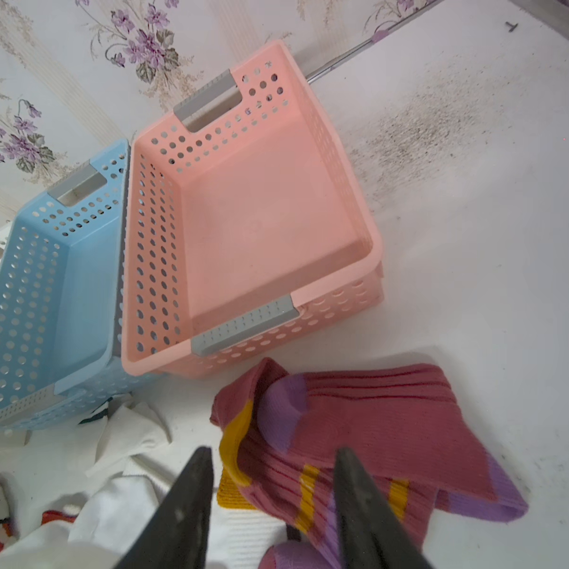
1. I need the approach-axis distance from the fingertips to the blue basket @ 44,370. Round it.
10 inches
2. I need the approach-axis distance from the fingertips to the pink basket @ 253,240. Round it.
11 inches
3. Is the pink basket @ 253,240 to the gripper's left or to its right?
Left
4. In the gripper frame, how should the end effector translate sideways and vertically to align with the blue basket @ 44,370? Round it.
Left by 11 inches, down by 7 inches
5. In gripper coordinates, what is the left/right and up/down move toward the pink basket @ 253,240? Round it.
Left by 1 inch / down by 1 inch
